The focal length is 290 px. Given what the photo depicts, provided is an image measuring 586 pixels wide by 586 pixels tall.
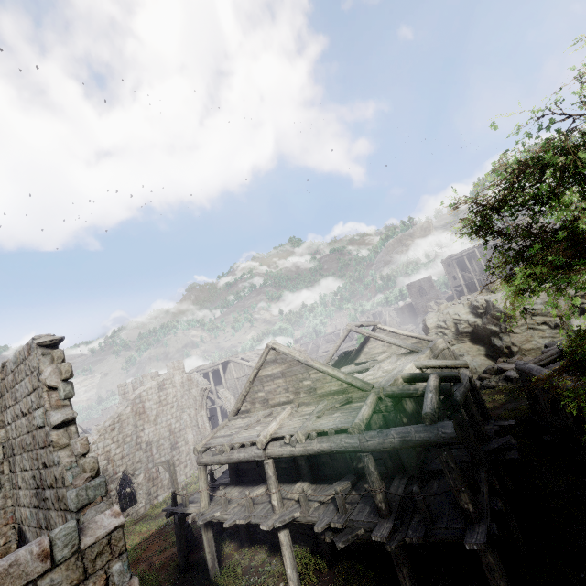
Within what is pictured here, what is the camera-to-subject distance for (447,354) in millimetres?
21797

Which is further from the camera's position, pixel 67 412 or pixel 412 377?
pixel 412 377

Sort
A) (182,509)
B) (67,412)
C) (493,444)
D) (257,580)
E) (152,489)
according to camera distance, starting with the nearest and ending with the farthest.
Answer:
(67,412) → (493,444) → (257,580) → (182,509) → (152,489)

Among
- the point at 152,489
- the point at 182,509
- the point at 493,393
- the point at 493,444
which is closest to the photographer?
the point at 493,444

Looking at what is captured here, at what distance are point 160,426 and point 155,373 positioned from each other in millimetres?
7847

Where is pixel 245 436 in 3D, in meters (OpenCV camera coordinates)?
(-2.07, 6.28, 12.84)

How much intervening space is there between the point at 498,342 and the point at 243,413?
23.2 meters

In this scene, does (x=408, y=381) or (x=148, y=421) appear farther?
(x=148, y=421)

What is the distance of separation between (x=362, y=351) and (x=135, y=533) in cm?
2196

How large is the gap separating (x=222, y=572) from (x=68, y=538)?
39.8 ft

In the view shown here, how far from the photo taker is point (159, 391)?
29.1 metres

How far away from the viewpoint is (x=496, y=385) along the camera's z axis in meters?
21.9

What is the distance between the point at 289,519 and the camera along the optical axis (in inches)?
406

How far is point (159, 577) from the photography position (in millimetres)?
14125

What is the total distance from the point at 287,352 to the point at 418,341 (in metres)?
14.3

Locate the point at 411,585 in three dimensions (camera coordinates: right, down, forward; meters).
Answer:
(3.35, 8.27, 8.28)

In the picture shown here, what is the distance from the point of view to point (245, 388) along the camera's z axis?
15.4m

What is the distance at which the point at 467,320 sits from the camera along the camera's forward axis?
29.6 m

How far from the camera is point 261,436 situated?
11.6 meters

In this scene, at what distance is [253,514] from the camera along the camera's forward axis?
11492mm

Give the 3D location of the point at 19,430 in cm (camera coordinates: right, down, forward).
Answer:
(-690, 348, 740)

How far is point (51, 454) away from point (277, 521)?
304 inches

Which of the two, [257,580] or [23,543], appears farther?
[257,580]
